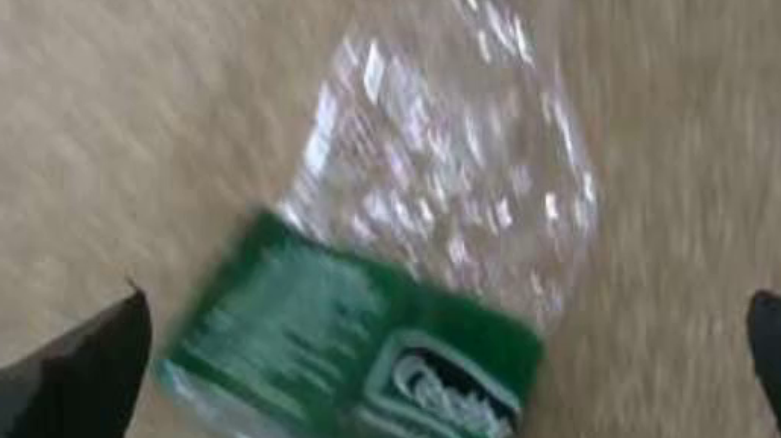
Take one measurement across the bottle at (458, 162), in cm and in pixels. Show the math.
Real size ≈ 8.3 cm
Opposite edges: (322, 86), (591, 237)
Size in pixels = sqrt((591 - 322)^2 + (237 - 86)^2) = 308 px
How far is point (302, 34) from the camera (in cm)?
22.7
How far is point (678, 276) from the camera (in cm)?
18.9
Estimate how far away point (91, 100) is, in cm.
23.0
